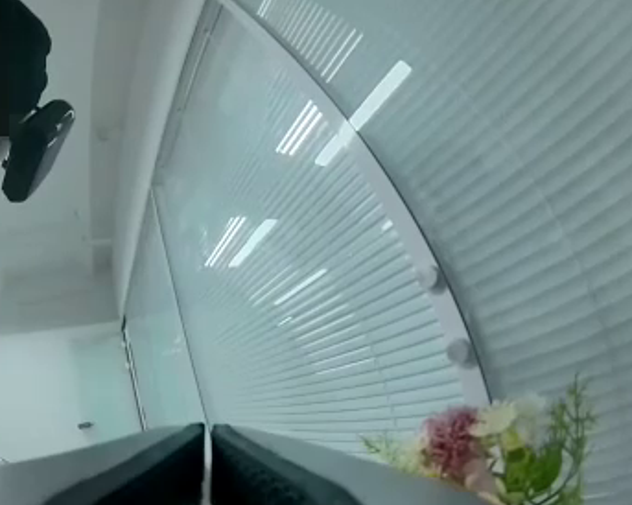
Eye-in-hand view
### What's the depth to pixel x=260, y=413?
About 0.753 m.

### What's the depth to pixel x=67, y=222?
About 2.465 m.

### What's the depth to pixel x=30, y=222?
About 2.106 m.

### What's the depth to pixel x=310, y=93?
About 0.567 m.

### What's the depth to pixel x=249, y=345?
About 0.785 m.

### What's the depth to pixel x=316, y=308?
About 0.596 m.

